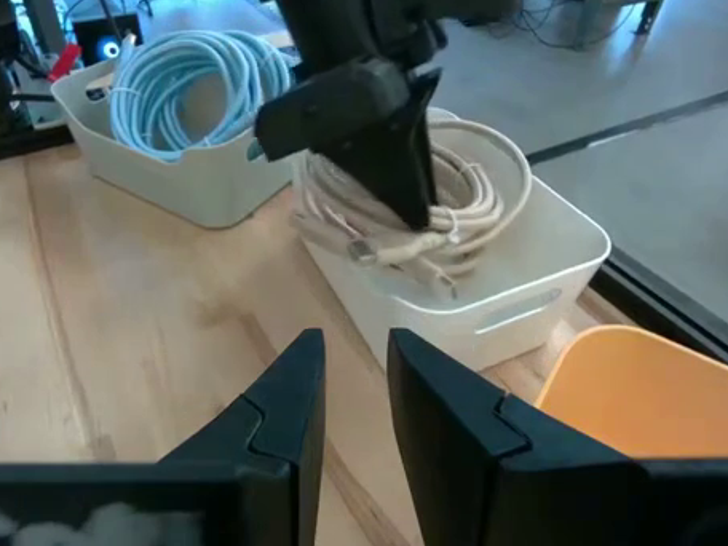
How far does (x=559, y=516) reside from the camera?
5.1cm

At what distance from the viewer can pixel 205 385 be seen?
12.20 inches

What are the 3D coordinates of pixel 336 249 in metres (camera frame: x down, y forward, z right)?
(-0.013, 0.292, -0.016)

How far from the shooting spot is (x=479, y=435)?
0.220ft

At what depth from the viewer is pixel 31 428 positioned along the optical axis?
27.9 cm

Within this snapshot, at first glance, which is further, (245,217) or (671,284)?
(671,284)

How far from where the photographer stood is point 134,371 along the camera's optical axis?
12.33 inches

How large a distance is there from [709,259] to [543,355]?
1.762 meters

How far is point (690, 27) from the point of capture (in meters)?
3.350

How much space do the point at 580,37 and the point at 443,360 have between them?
3557 millimetres

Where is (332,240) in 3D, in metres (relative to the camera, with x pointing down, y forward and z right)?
(-0.018, 0.290, -0.018)

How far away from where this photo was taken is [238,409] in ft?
0.227

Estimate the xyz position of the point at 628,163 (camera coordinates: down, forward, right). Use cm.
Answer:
(-44.6, 219.9, 106.8)

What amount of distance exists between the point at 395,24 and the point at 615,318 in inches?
10.06

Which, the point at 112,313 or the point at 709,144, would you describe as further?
the point at 709,144

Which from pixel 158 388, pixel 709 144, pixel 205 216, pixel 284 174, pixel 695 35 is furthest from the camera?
pixel 695 35

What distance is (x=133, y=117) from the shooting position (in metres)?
0.432

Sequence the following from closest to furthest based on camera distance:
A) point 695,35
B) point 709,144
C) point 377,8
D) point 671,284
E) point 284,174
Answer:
point 377,8
point 284,174
point 671,284
point 709,144
point 695,35

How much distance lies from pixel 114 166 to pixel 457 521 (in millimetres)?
435

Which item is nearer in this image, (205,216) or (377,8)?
(377,8)

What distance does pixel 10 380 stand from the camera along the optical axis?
0.300m

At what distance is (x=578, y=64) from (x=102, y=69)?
299.3cm

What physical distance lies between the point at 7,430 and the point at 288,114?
0.803ft
